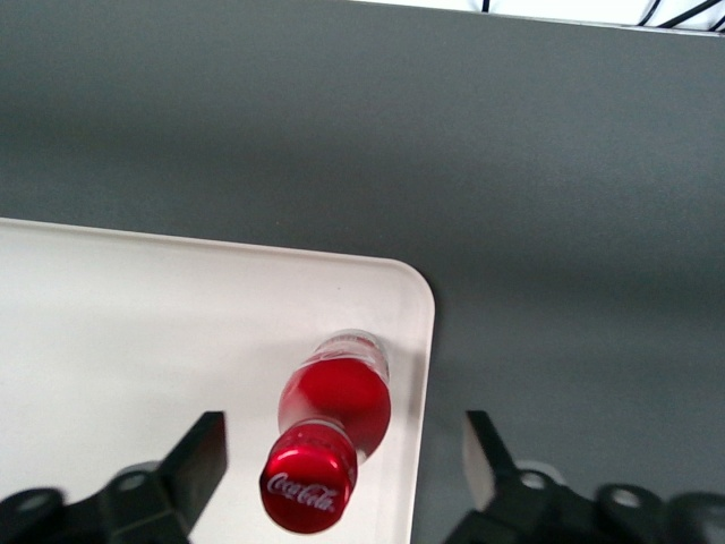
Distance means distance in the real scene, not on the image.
Euclidean distance the spot at (569, 377) to the spot at (432, 489) ... 0.13 m
Euclidean distance the spot at (406, 517) to the spot at (424, 24) ... 0.36 m
Euclidean distance the spot at (593, 304) to the spot at (315, 438) ... 0.26 m
depth reading for the spot at (315, 438) ... 0.14 m
the spot at (424, 24) camera range ... 0.32 m
the spot at (432, 489) depth estimate ... 0.31 m
